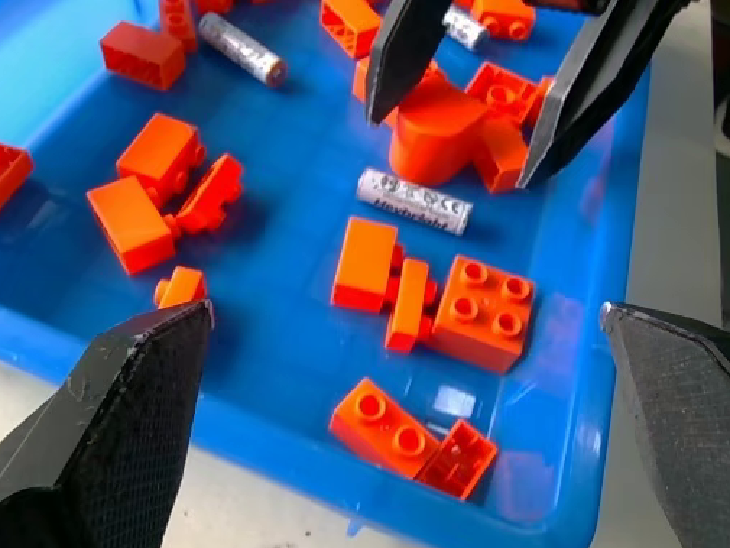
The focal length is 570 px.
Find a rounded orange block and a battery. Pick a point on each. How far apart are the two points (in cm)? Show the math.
Rounded orange block: at (438, 123), depth ≈ 21.5 cm
Battery: at (383, 191), depth ≈ 21.5 cm
Difference across the image ≈ 3.3 cm
Depth difference = 21.5 - 21.5 = 0.0 cm
Straight-line distance = sqrt(difference across the image^2 + depth difference^2) = sqrt(3.3^2 + 0.0^2) = 3.3 cm
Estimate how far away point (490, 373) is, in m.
0.194
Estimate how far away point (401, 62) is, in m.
0.209
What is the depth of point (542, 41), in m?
0.300
